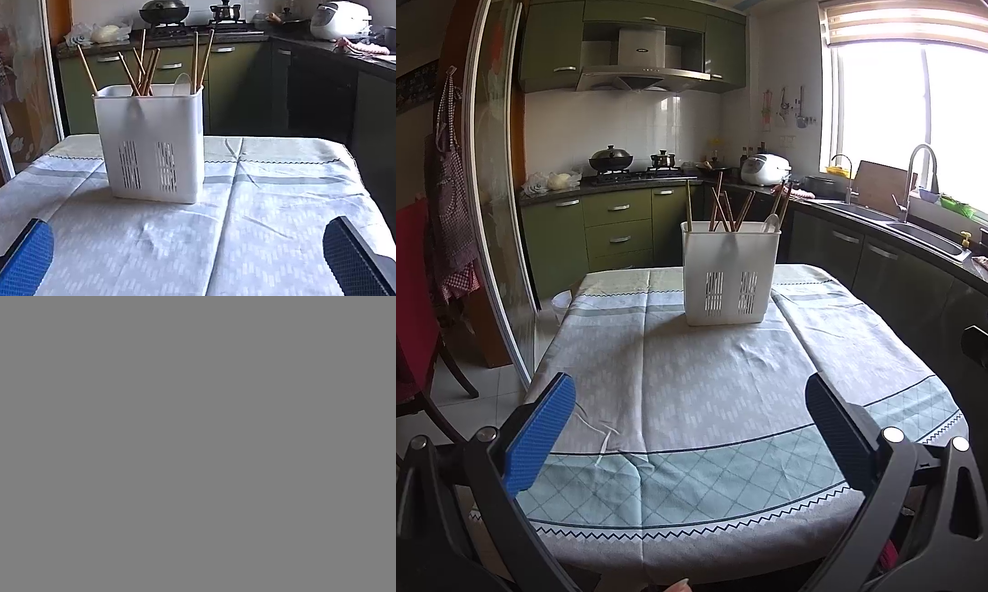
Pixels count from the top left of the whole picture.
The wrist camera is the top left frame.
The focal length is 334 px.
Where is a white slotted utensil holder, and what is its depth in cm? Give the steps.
Pixel: (154, 142)
Opposite edges: (102, 145), (202, 142)
Span in the image = sqrt((202 - 102)^2 + (145 - 142)^2) = 100 px
Real span: about 13.8 cm
Depth = focal length * real span / span in the image = 334 * 13.8 / 100 = 46.1 cm
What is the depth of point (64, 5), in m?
2.070
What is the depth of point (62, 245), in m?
0.380
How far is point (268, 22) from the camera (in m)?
2.200
